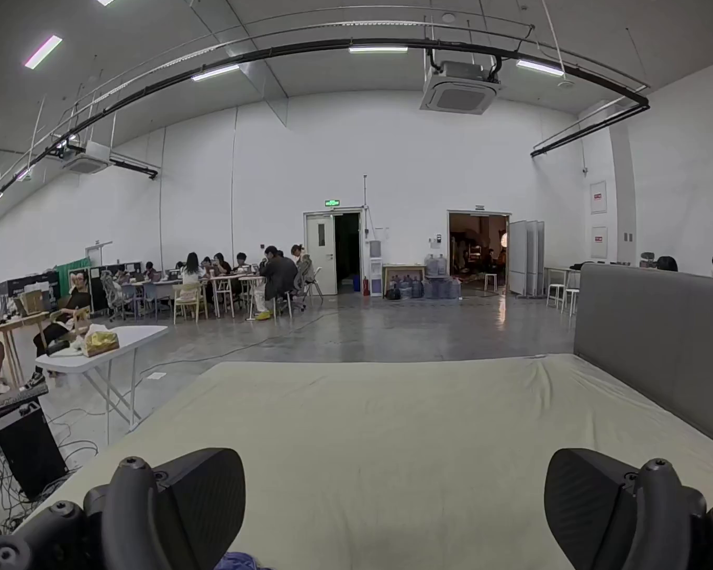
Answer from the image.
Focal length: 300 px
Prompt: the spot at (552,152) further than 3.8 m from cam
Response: yes

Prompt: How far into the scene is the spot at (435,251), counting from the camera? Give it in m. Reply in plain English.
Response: Depth: 6.92 m.

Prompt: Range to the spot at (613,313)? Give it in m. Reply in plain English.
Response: Close to 1.00 m.

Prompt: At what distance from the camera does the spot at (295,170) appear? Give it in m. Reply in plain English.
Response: I'd say 7.02 m.

